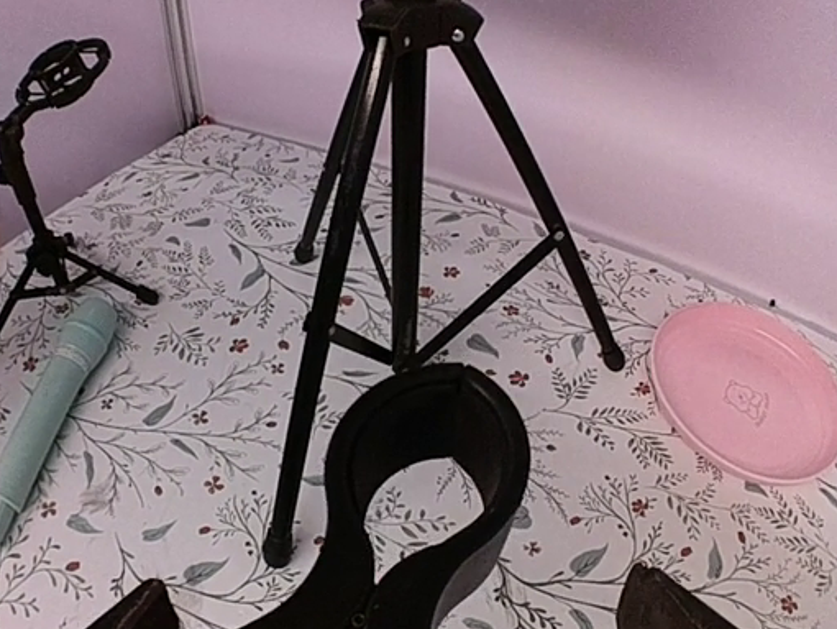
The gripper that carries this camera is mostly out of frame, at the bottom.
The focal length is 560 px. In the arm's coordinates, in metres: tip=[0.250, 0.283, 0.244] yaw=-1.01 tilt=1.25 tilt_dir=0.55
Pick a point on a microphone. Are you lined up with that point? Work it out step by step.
Microphone: pixel (87, 332)
Spot straight below the gripper: (401, 611)
Error right in the picture ≈ -0.257 m
Error up in the picture ≈ 0.276 m
Picture right, in the arm's axes = (cos(yaw), sin(yaw)) = (cos(-1.01), sin(-1.01)) = (0.532, -0.847)
Picture up, in the arm's axes = (-sin(yaw), cos(yaw)) = (0.847, 0.532)
Move = error right × picture right + error up × picture up = -0.257 × (0.532, -0.847) + 0.276 × (0.847, 0.532) = (0.097, 0.365) m
New position = tip + move = (0.250, 0.283) + (0.097, 0.365) = (0.347, 0.648) m
Length of the move = √(0.097² + 0.365²) = 0.378 m
Lined up (within 0.02 m)? 0.378 ≥ 0.02, so no
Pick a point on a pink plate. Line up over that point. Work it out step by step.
Pink plate: pixel (744, 390)
Spot straight below the gripper: (401, 611)
Error right in the picture ≈ 0.305 m
Error up in the picture ≈ 0.231 m
Picture right, in the arm's axes = (cos(yaw), sin(yaw)) = (cos(-1.01), sin(-1.01)) = (0.532, -0.847)
Picture up, in the arm's axes = (-sin(yaw), cos(yaw)) = (0.847, 0.532)
Move = error right × picture right + error up × picture up = 0.305 × (0.532, -0.847) + 0.231 × (0.847, 0.532) = (0.358, -0.135) m
New position = tip + move = (0.250, 0.283) + (0.358, -0.135) = (0.608, 0.148) m
Length of the move = √(0.358² + (-0.135)²) = 0.383 m
Lined up already (within 0.02 m)? 0.383 ≥ 0.02, so no
